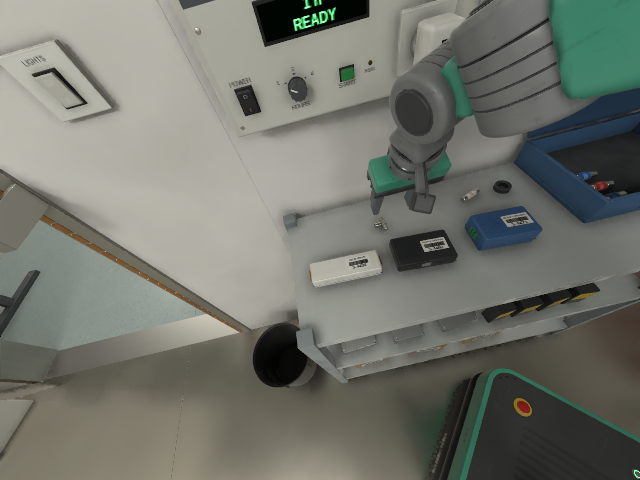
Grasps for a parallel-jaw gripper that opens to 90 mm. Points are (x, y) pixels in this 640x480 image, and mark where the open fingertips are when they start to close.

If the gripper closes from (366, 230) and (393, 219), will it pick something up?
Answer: Yes

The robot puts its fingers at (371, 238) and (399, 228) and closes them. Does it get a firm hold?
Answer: No

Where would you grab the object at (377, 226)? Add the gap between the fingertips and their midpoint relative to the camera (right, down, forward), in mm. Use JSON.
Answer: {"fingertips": [[369, 228], [390, 220]], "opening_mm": 55, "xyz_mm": [149, -38, 576]}

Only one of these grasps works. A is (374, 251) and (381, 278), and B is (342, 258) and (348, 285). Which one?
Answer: B

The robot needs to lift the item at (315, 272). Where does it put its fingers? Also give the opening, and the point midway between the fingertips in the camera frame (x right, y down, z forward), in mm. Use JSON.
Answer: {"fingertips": [[332, 257], [340, 291]], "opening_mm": 87, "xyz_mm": [36, 74, 515]}

